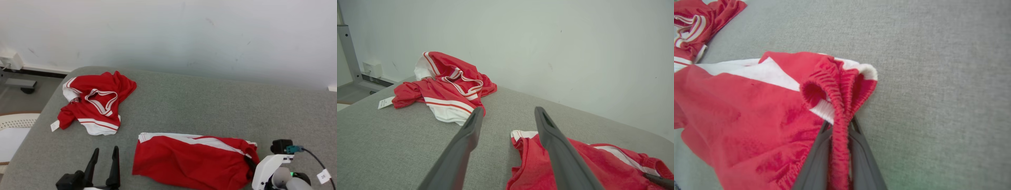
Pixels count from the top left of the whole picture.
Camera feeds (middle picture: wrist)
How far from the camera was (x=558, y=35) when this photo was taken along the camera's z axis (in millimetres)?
604

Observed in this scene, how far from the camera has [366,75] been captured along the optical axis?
786 mm

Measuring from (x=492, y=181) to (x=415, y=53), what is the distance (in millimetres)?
818

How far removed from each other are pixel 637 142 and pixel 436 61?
1.960ft

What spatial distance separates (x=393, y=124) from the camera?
0.218 m

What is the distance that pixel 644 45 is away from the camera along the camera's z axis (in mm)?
578

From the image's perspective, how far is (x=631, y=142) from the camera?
351mm

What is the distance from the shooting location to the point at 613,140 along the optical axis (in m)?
0.334

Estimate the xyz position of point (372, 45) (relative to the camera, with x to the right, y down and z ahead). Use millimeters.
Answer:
(-787, -328, 719)

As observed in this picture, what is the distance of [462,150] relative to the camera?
2.71 inches

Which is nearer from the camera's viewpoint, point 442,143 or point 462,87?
point 442,143

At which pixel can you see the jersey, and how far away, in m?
[450, 87], 0.271 m

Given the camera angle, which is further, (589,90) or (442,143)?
(589,90)

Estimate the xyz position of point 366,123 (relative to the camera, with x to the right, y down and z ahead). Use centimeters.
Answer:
(-23.8, 3.8, 21.0)

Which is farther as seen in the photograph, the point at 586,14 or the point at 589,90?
the point at 589,90

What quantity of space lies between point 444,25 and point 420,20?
13.1 centimetres

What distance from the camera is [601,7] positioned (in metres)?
0.539

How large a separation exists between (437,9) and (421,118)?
2.030 feet

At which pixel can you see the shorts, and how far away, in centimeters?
(616, 163), 20.2 centimeters
